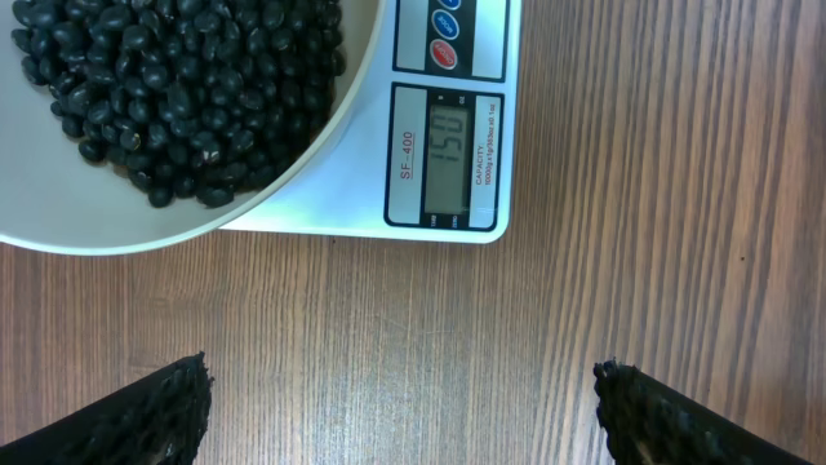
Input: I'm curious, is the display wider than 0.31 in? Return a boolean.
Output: True
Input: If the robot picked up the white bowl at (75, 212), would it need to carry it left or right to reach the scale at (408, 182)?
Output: right
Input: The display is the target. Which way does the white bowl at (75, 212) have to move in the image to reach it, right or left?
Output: right
